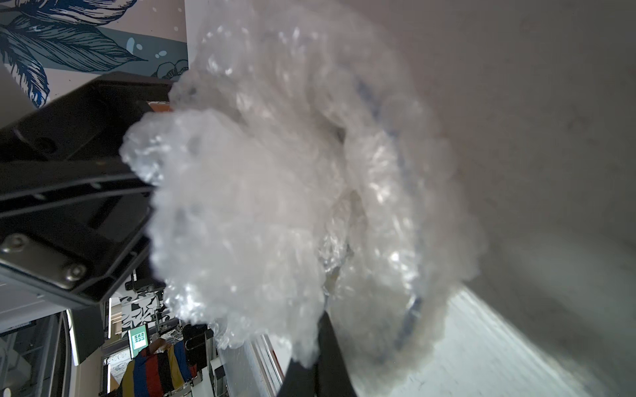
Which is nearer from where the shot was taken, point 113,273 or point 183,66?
point 113,273

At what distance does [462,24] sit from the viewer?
7.8 cm

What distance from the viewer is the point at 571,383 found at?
0.234 ft

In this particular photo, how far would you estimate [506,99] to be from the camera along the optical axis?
72 millimetres

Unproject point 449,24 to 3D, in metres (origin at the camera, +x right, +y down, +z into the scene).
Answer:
(0.049, -0.059, 0.081)

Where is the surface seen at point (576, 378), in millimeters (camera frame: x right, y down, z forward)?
(82, 54, 70)

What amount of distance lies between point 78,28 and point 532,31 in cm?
67.6

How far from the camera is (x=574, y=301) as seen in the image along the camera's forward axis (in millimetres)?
68

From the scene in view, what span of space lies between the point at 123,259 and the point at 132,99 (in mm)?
92

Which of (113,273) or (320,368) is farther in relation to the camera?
(113,273)

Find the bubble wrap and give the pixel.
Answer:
(262, 192)

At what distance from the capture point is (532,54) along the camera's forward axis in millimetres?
66

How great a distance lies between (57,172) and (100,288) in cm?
5.3

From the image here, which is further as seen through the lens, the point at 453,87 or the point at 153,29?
the point at 153,29

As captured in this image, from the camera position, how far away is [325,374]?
0.208 feet

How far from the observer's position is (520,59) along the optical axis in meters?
0.068

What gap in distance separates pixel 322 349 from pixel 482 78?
10.0cm

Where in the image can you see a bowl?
[411, 310]

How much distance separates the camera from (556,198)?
67 mm
